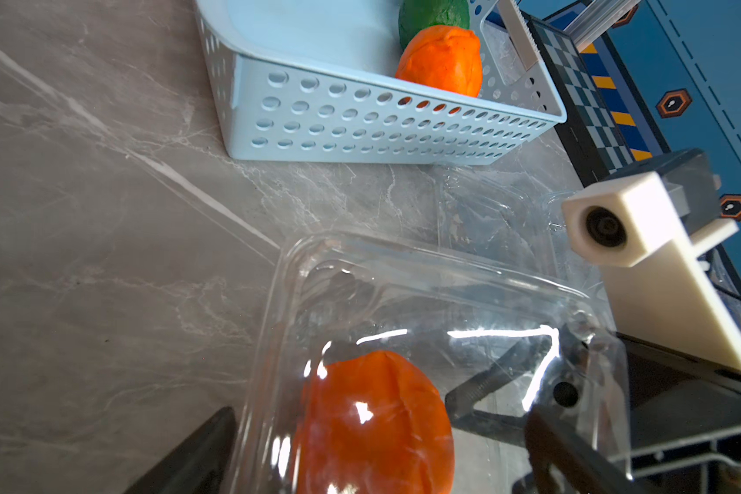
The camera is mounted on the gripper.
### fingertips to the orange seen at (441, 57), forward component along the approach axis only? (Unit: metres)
0.209 meters.

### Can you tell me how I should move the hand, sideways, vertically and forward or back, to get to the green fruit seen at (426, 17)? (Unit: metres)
Right 0.037 meters; up 0.151 meters; forward 0.269 meters.

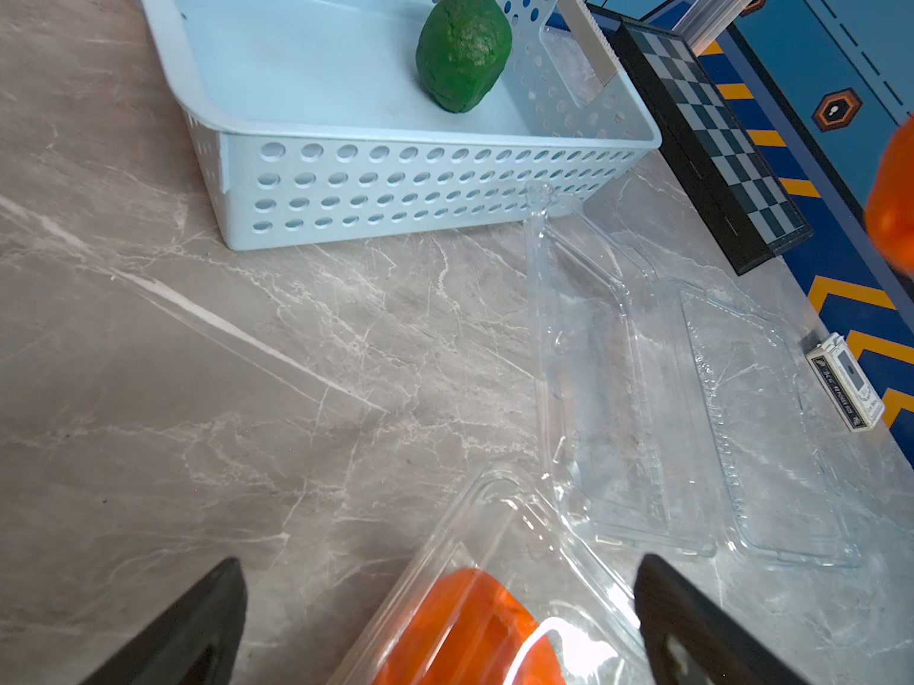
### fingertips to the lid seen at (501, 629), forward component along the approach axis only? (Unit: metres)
0.024 meters.

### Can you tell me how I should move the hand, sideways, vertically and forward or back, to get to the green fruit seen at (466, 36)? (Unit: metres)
Right 0.014 meters; up 0.148 meters; forward 0.289 meters.

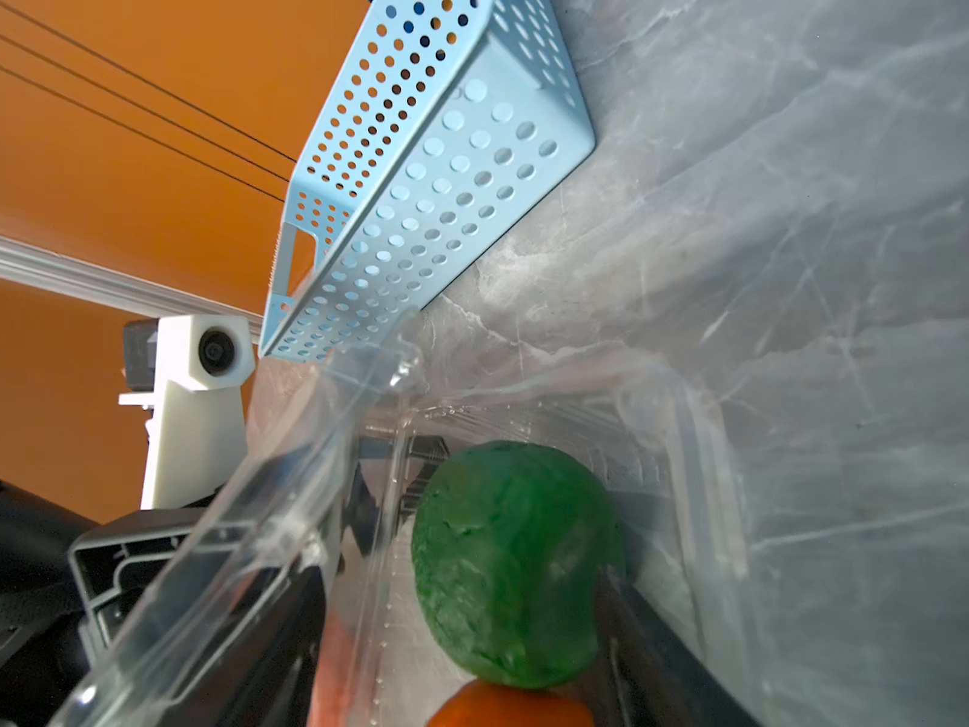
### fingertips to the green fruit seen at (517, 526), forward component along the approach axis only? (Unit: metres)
0.022 meters.

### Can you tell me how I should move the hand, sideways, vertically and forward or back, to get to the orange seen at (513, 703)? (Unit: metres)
Right 0.014 meters; down 0.037 meters; back 0.004 meters.

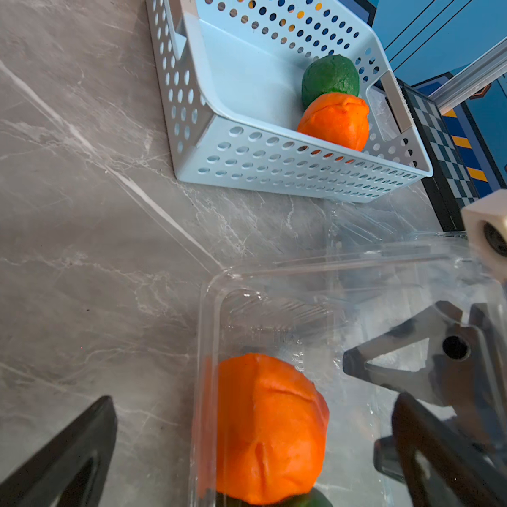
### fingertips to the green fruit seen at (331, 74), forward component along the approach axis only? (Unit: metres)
0.312 meters.

